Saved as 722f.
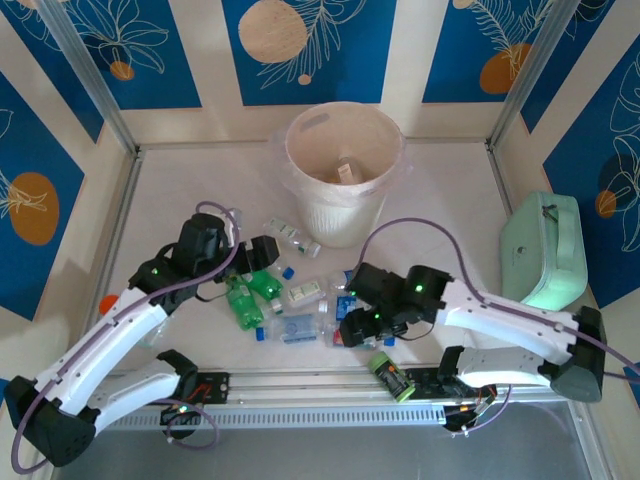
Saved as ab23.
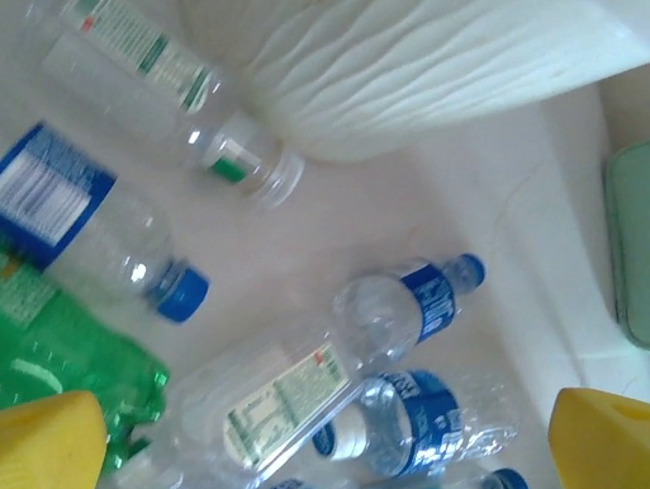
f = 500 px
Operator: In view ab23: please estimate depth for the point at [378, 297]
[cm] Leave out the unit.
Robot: 31.1
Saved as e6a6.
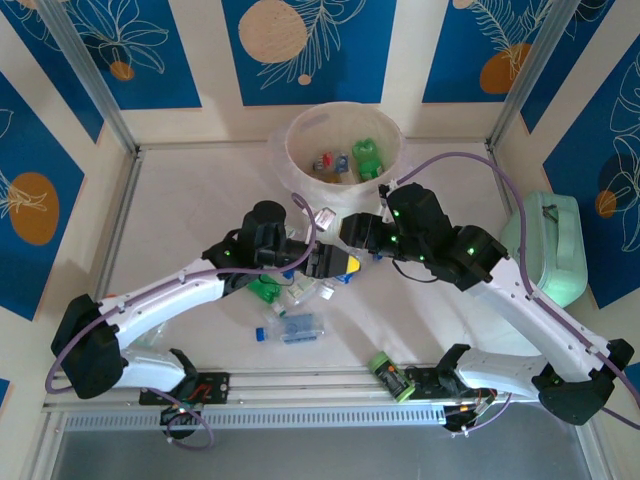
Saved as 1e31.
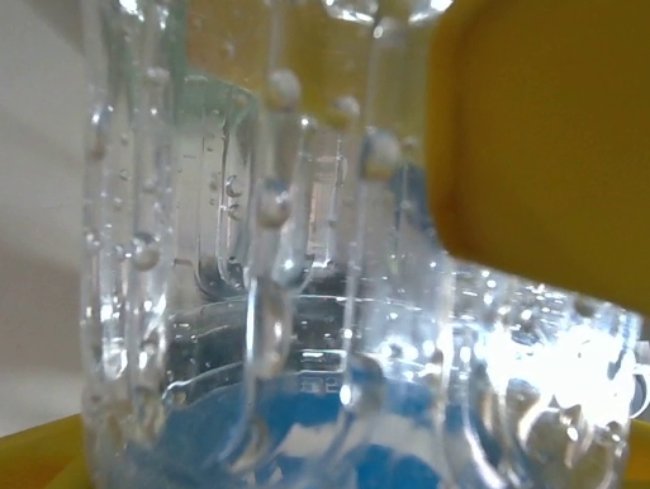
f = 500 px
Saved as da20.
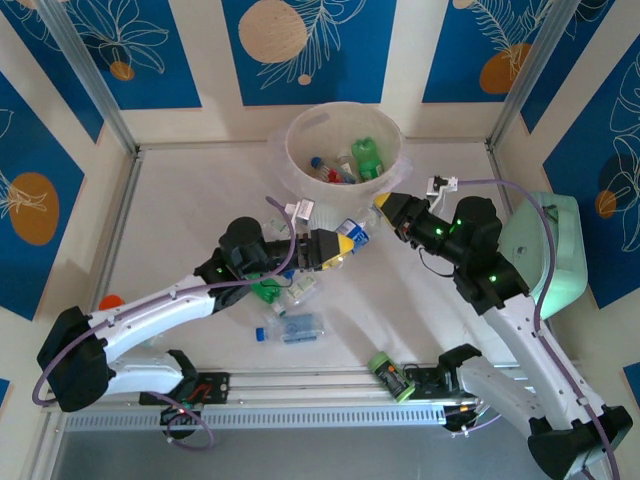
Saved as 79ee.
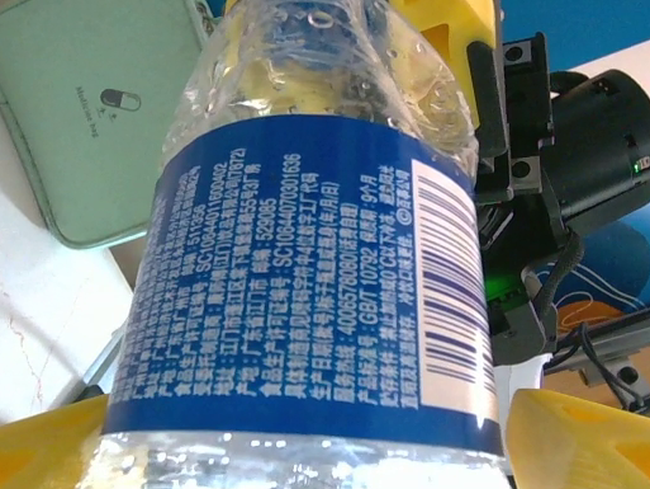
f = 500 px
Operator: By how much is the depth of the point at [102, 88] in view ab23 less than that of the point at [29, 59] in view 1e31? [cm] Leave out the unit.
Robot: 15.1
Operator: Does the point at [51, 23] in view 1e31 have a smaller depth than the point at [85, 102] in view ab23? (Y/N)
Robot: N.
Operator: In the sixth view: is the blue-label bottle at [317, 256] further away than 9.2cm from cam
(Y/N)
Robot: N.
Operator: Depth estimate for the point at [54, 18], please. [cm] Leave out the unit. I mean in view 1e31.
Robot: 42.0
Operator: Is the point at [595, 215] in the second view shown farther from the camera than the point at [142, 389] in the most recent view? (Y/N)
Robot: Y.
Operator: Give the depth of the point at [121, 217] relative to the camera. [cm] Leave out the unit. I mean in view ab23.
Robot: 22.8
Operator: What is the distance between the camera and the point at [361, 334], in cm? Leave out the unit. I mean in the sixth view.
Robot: 6.5
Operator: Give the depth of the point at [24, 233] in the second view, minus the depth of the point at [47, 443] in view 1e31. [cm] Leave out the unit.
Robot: 13.4
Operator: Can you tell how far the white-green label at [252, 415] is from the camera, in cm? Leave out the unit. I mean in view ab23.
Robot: 24.4
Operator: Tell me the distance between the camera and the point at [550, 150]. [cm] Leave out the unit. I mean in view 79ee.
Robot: 22.3
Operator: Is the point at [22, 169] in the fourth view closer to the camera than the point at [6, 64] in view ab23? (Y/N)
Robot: N.
